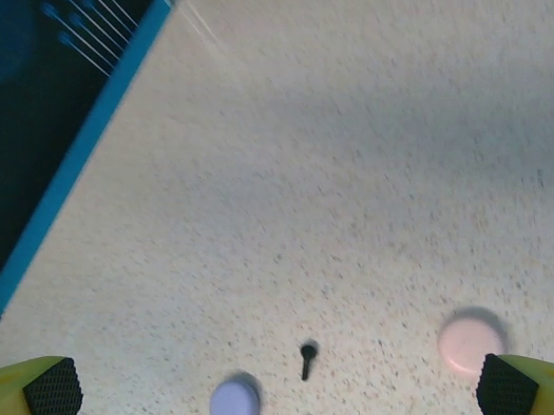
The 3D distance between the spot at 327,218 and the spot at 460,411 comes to 0.211 m.
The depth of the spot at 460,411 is 0.319 m.
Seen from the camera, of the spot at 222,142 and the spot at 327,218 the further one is the spot at 222,142.
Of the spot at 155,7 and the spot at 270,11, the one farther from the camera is the spot at 155,7.
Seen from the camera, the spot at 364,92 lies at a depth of 0.483 m.
